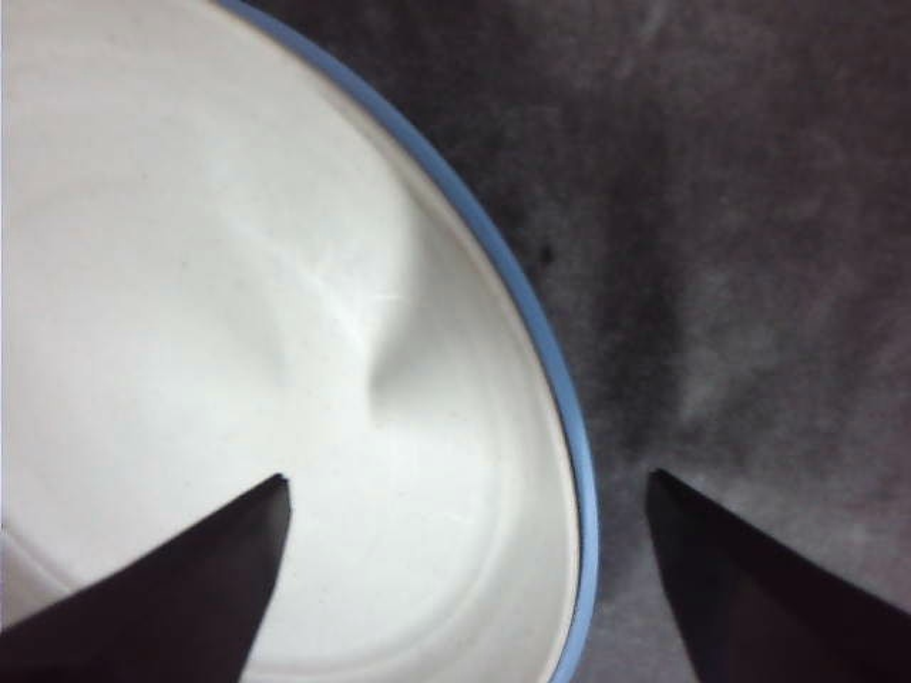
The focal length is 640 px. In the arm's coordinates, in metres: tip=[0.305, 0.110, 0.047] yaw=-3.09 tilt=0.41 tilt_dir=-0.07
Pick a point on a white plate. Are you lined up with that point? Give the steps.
White plate: pixel (215, 357)
Going straight down, the gripper lands at: (495, 462)
Offset right in the image ≈ -0.072 m
Offset up in the image ≈ 0.013 m
Image right, in the arm's axes = (cos(yaw), sin(yaw)) = (cos(-3.09), sin(-3.09)) = (-0.999, -0.052)
Image up, in the arm's axes = (-sin(yaw), cos(yaw)) = (0.052, -0.999)
Move = offset right * image right + offset up * image up = -0.072 * (-0.999, -0.052) + 0.013 * (0.052, -0.999) = (0.073, -0.009) m
Goal = tip + move = (0.305, 0.110) + (0.073, -0.009) = (0.378, 0.101) m
Distance to move = sqrt(0.073^2 + (-0.009)^2) = 0.074 m
Lined up (within 0.02 m)? 0.074 >= 0.02, so no
